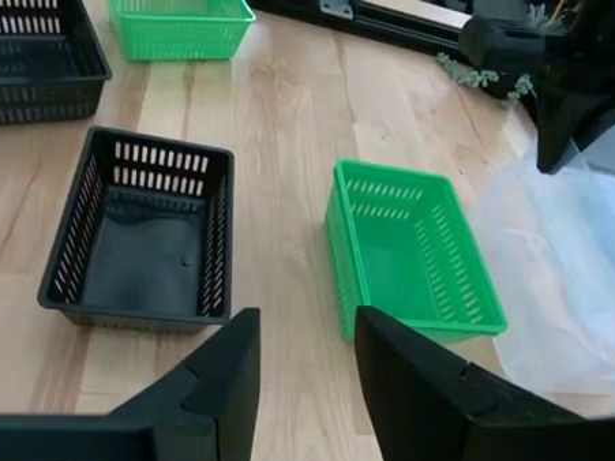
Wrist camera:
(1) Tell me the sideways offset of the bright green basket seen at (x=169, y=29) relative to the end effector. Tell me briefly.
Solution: Probably 10.8 centimeters to the left.
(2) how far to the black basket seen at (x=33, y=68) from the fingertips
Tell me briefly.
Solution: Roughly 43.8 centimeters.
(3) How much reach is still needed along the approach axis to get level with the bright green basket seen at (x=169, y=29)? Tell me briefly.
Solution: Around 39.8 centimeters forward.
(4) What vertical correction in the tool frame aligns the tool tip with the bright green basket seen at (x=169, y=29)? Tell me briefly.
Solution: 10.5 centimeters up relative to the gripper axis.
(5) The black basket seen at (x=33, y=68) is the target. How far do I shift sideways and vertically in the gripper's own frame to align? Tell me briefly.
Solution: Go 23.5 centimeters to the left and 6.8 centimeters up.
